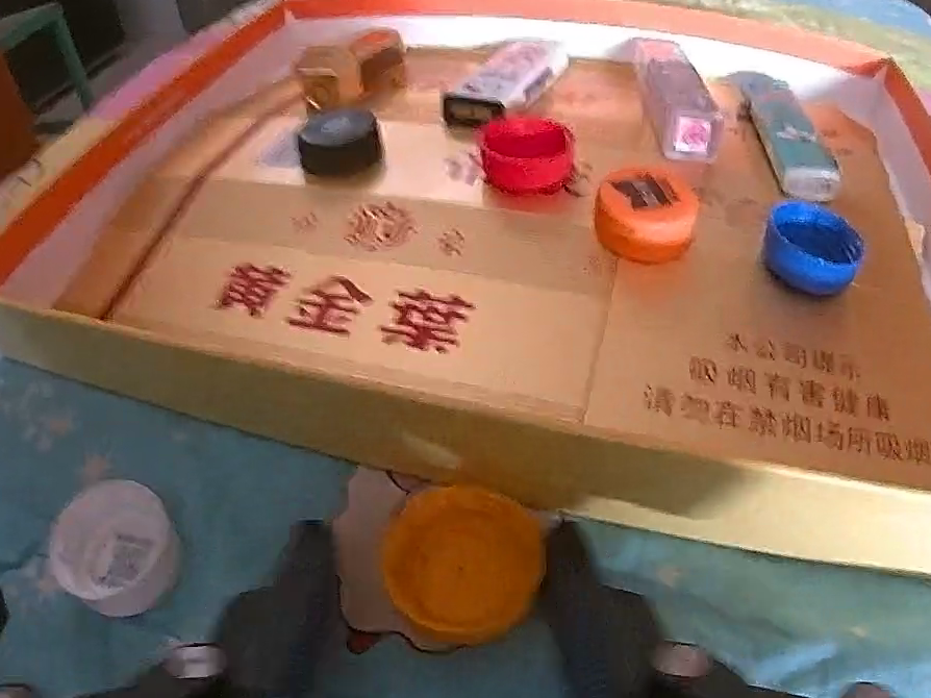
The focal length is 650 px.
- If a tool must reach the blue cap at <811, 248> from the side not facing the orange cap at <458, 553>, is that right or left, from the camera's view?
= right
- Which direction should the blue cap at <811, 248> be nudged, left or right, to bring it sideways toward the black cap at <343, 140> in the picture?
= left
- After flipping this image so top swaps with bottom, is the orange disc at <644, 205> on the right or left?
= right
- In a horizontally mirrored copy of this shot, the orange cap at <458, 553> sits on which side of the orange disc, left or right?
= right
